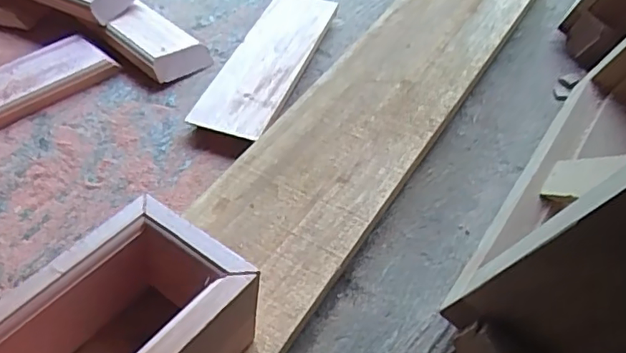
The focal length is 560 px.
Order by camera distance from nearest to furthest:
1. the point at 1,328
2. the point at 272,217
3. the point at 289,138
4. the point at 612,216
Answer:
1. the point at 1,328
2. the point at 612,216
3. the point at 272,217
4. the point at 289,138

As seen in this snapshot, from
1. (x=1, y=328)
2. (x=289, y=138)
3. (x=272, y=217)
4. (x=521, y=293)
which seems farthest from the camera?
(x=289, y=138)

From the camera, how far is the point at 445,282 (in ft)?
2.165

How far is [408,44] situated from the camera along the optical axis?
3.063ft

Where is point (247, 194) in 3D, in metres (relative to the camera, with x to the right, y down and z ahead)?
(-0.082, 0.022, 0.683)

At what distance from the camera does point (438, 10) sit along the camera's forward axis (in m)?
1.017

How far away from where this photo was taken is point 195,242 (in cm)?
47.9

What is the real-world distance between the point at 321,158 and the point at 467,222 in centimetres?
19.7

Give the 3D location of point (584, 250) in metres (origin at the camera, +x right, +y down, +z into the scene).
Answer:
(0.204, 0.059, 0.465)

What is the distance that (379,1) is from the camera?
3.675 feet

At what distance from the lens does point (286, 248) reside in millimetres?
631

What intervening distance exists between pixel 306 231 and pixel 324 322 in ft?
0.350

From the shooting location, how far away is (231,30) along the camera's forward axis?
100.4 centimetres

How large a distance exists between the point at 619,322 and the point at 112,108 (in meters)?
0.682

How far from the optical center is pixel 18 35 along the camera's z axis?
0.944m

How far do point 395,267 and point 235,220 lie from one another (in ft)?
0.641

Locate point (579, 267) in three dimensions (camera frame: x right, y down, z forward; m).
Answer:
(0.206, 0.074, 0.476)

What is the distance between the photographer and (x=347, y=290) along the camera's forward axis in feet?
2.106

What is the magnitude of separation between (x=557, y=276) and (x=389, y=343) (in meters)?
0.185

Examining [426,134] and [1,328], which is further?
[426,134]

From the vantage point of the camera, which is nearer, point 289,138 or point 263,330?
point 263,330

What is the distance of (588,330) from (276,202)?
34.2 centimetres

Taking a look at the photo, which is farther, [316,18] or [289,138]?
[316,18]
